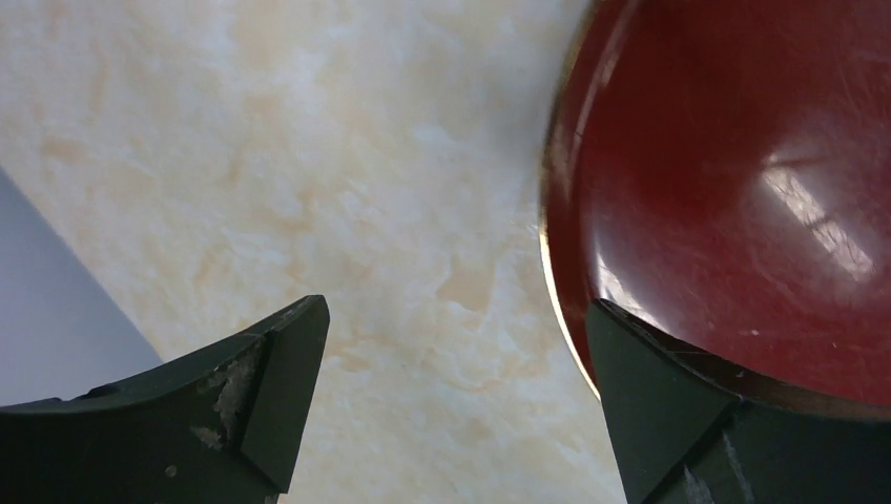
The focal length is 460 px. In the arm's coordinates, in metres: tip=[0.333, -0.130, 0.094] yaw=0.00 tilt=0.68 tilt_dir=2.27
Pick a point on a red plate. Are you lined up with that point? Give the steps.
Red plate: at (716, 204)
Where the gripper would land if lowered straight down: (529, 241)
Error right in the picture ≈ 0.073 m
Error up in the picture ≈ 0.028 m
Picture right, in the arm's axes = (cos(yaw), sin(yaw)) = (cos(0.00), sin(0.00)) = (1.000, 0.000)
Picture up, in the arm's axes = (-sin(yaw), cos(yaw)) = (0.000, 1.000)
Move = error right × picture right + error up × picture up = 0.073 × (1.000, 0.000) + 0.028 × (0.000, 1.000) = (0.073, 0.028) m
Goal = tip + move = (0.333, -0.130) + (0.073, 0.028) = (0.406, -0.102) m
Distance to move = √(0.073² + 0.028²) = 0.078 m
Lined up (within 0.02 m)? 0.078 ≥ 0.02, so no
